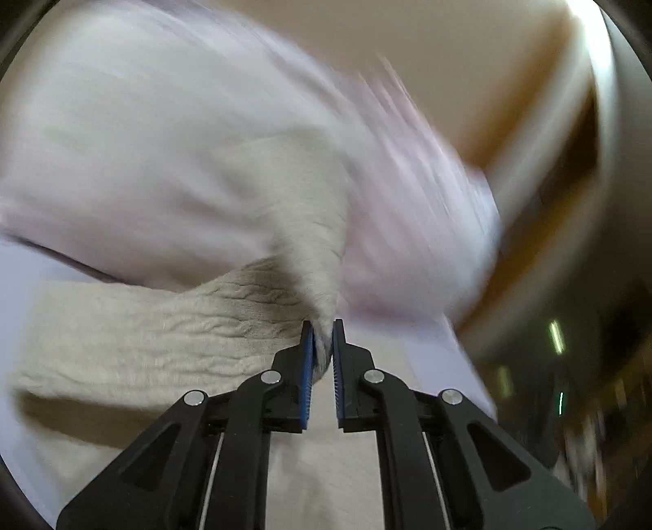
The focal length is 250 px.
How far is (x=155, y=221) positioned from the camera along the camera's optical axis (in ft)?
0.681

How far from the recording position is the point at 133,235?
0.662 feet

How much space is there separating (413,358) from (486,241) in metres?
0.302

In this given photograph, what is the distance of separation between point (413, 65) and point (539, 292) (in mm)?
1665

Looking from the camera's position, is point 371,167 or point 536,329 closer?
point 371,167

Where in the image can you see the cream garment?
(155, 334)

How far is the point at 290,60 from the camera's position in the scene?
8.42 inches

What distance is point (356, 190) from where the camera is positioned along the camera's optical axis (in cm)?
36.9

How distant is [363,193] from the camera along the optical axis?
368 millimetres

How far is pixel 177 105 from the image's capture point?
172mm

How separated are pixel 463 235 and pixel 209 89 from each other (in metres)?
0.461

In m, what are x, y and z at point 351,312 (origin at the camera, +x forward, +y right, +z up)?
(0.428, 0.045, -0.079)

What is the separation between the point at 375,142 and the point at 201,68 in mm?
260

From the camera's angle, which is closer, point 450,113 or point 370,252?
point 370,252

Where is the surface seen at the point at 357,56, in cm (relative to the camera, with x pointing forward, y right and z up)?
(29.8, 5.2, 33.6)

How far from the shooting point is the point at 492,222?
473 mm

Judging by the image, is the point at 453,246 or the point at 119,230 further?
the point at 453,246

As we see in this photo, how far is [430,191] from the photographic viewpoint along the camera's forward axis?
1.229ft
